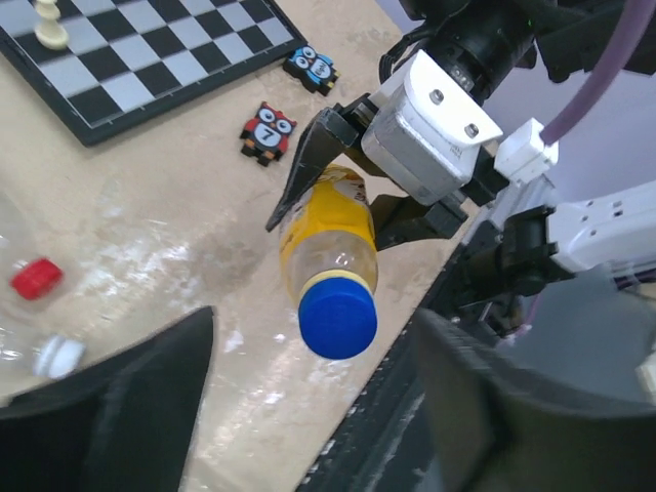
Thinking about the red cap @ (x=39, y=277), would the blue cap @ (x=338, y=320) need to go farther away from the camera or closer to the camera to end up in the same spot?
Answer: farther
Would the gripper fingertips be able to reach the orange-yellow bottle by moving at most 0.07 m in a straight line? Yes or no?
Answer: Yes.
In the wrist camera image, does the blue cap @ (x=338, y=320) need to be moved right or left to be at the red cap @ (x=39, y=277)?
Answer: left
